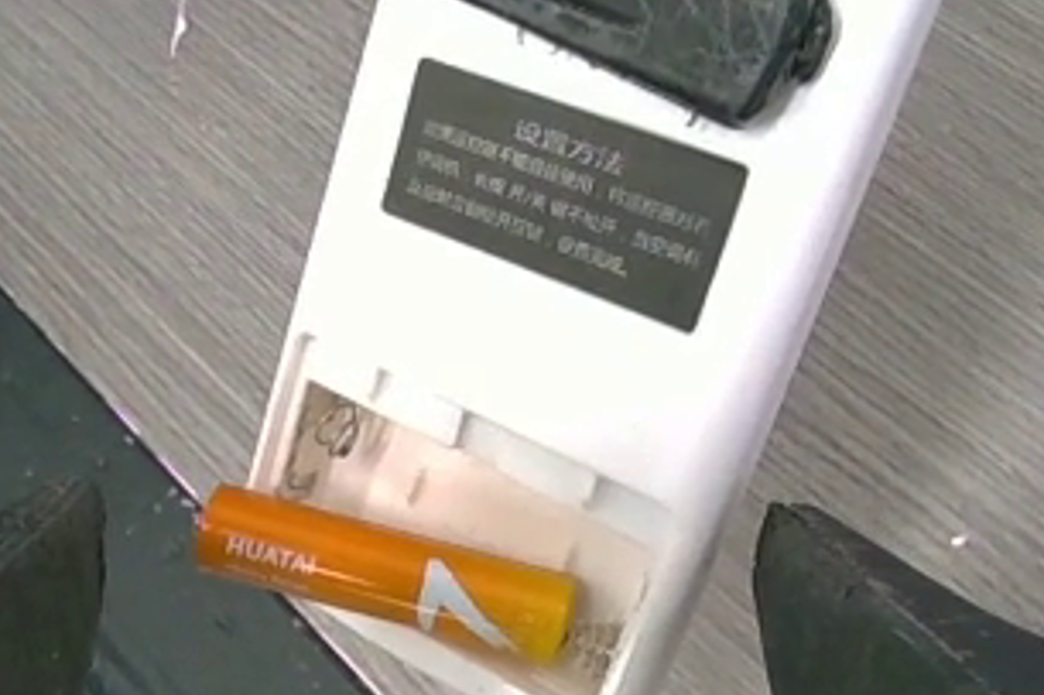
the orange battery at pixel (388, 573) tip-to-tip length: 44 mm.
the orange battery at pixel (388, 573) measured width: 10 mm.
depth to the orange battery at pixel (388, 573): 149 mm.
depth of the remote control at pixel (566, 200): 134 mm.
